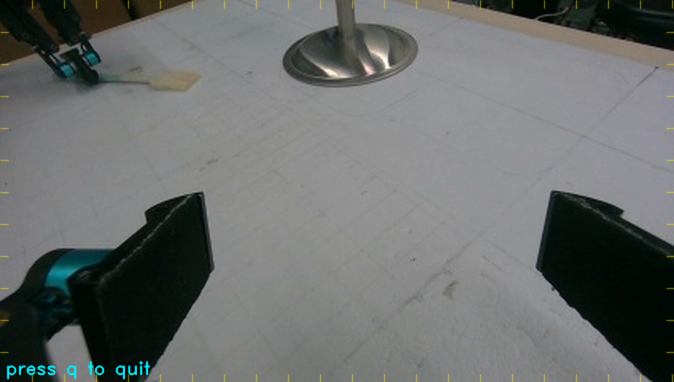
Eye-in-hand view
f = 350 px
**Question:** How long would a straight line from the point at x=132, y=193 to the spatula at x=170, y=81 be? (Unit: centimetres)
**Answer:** 17.3

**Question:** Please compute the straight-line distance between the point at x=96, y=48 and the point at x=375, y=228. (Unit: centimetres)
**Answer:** 50.6

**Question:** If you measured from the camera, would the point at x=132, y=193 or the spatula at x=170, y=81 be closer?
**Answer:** point at x=132, y=193

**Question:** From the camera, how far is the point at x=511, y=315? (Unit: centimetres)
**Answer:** 16.4

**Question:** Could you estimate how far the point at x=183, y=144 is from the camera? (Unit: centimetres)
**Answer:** 29.6

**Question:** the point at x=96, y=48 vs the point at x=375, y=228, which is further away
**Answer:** point at x=96, y=48

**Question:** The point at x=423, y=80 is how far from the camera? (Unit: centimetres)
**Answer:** 32.2

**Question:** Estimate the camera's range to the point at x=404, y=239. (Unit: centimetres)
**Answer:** 20.2

